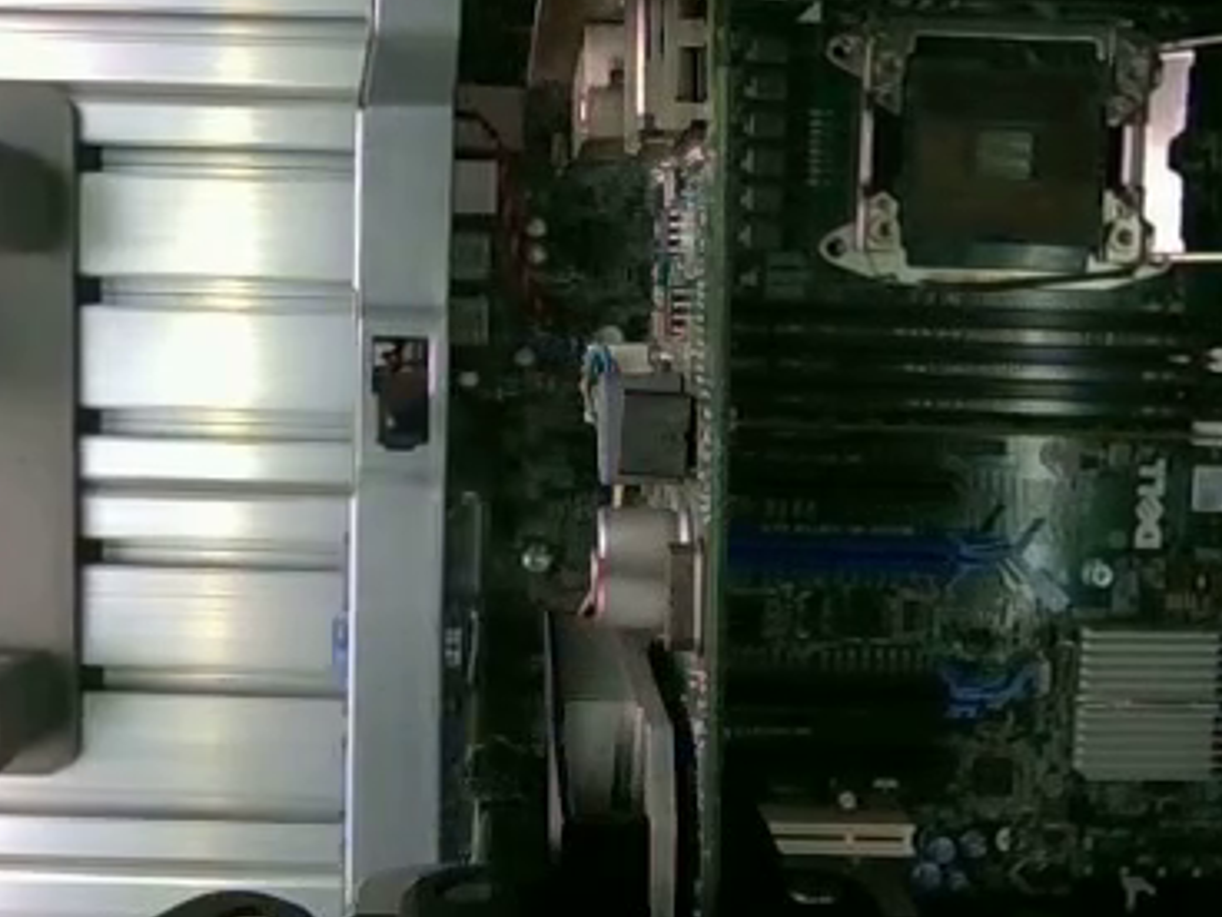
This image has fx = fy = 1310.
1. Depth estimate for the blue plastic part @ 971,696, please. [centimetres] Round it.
38
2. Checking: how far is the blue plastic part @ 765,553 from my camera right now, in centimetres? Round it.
38
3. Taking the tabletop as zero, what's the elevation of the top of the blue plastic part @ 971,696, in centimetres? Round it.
2
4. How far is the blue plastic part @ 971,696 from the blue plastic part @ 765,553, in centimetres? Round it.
7
